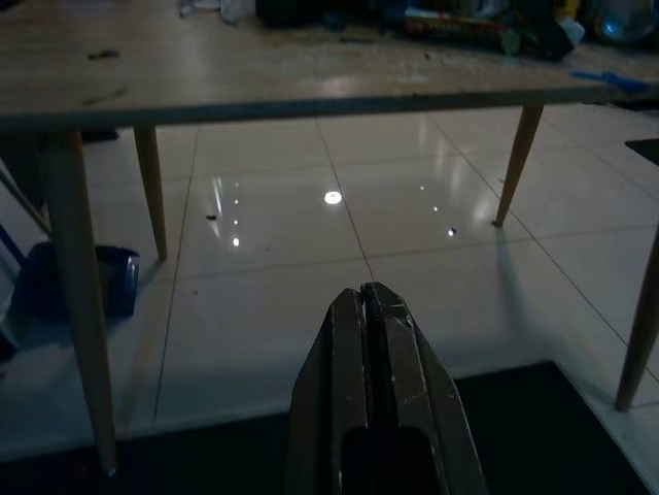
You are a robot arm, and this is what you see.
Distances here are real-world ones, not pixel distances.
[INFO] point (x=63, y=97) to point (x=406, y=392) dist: 44.4 centimeters
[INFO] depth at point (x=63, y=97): 38.9 centimeters
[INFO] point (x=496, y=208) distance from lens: 149.3 centimeters
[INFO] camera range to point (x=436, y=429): 6.5 centimeters
